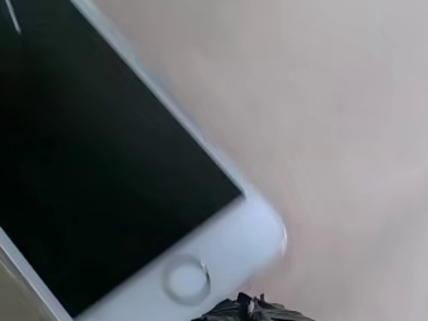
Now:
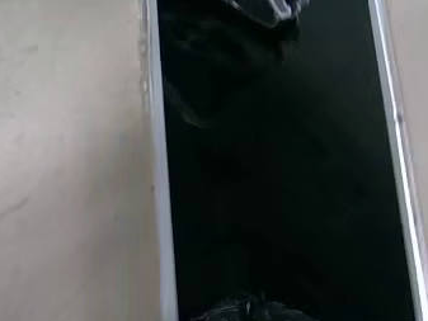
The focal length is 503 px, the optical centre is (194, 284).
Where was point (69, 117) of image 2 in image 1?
out of view
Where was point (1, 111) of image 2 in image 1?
out of view
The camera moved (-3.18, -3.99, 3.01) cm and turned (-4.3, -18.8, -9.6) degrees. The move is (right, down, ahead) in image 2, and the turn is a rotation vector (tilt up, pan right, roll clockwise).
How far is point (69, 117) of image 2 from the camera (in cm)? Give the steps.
Match in image 1: out of view, so can't triangulate
Estimated depth ≈ 11.2 cm
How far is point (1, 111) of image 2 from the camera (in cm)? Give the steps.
Match in image 1: out of view, so can't triangulate
Estimated depth ≈ 11.4 cm
